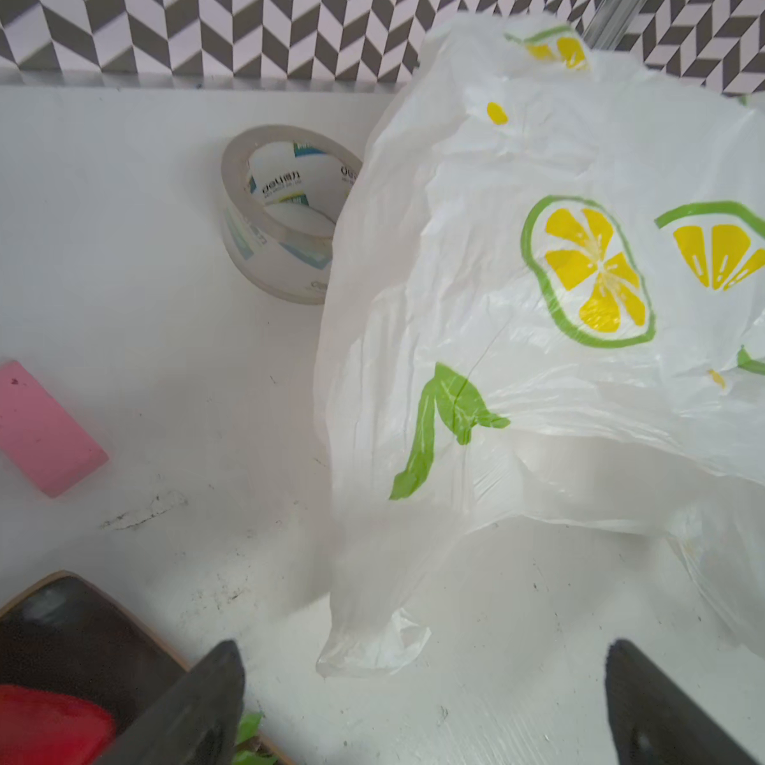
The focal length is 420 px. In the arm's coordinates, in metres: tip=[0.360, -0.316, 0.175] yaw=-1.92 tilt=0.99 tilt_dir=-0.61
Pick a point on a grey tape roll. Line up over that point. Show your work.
Grey tape roll: pixel (287, 171)
Where the gripper would land: (296, 653)
Offset right in the picture: about -0.044 m
Offset up in the picture: about 0.284 m
Picture right, in the arm's axes = (cos(yaw), sin(yaw)) = (cos(-1.92), sin(-1.92)) = (-0.342, -0.940)
Picture up, in the arm's axes = (-sin(yaw), cos(yaw)) = (0.940, -0.342)
Move = offset right * picture right + offset up * picture up = -0.044 * (-0.342, -0.940) + 0.284 * (0.940, -0.342) = (0.282, -0.056) m
Target = tip + move = (0.360, -0.316) + (0.282, -0.056) = (0.642, -0.372) m
Length of the move = sqrt(0.282^2 + (-0.056)^2) = 0.288 m
Already lined up (within 0.02 m)? 0.288 >= 0.02, so no
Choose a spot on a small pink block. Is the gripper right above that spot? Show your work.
Small pink block: pixel (6, 402)
Where the gripper would land: (296, 653)
Offset right in the picture: about -0.151 m
Offset up in the picture: about 0.100 m
Picture right, in the arm's axes = (cos(yaw), sin(yaw)) = (cos(-1.92), sin(-1.92)) = (-0.342, -0.940)
Picture up, in the arm's axes = (-sin(yaw), cos(yaw)) = (0.940, -0.342)
Move = offset right * picture right + offset up * picture up = -0.151 * (-0.342, -0.940) + 0.100 * (0.940, -0.342) = (0.146, 0.108) m
Target = tip + move = (0.360, -0.316) + (0.146, 0.108) = (0.506, -0.208) m
Length of the move = sqrt(0.146^2 + 0.108^2) = 0.182 m
Lined up (within 0.02 m)? 0.182 >= 0.02, so no
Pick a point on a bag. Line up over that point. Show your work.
Bag: pixel (597, 261)
Where the gripper would land: (296, 653)
Offset right in the picture: about 0.077 m
Offset up in the picture: about 0.128 m
Picture right, in the arm's axes = (cos(yaw), sin(yaw)) = (cos(-1.92), sin(-1.92)) = (-0.342, -0.940)
Picture up, in the arm's axes = (-sin(yaw), cos(yaw)) = (0.940, -0.342)
Move = offset right * picture right + offset up * picture up = 0.077 * (-0.342, -0.940) + 0.128 * (0.940, -0.342) = (0.094, -0.116) m
Target = tip + move = (0.360, -0.316) + (0.094, -0.116) = (0.454, -0.432) m
Length of the move = sqrt(0.094^2 + (-0.116)^2) = 0.149 m
Already lined up (within 0.02 m)? 0.149 >= 0.02, so no
